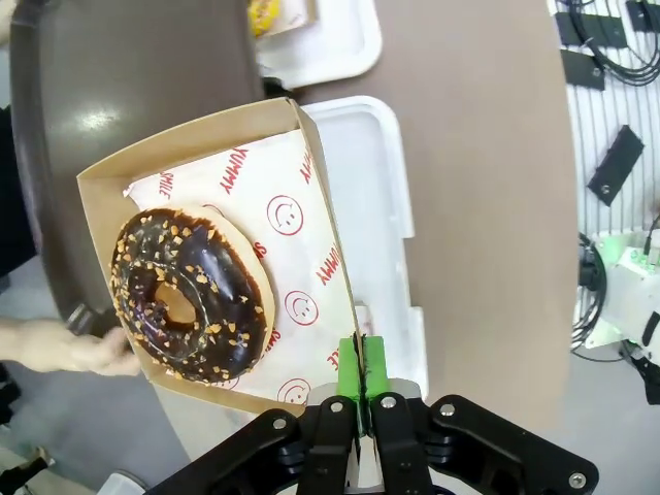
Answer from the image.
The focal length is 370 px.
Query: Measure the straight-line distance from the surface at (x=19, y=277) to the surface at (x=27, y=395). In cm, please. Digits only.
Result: 123
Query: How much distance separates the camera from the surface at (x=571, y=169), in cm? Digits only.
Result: 42
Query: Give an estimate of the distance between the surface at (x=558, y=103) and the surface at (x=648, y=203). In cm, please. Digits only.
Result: 37
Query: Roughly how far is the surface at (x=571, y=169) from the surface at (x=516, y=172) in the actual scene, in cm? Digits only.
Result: 9
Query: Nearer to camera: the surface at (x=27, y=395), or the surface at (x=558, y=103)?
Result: surface at (x=558, y=103)
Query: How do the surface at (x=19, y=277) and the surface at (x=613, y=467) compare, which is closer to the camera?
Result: surface at (x=613, y=467)
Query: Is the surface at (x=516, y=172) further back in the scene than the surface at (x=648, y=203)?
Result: No.
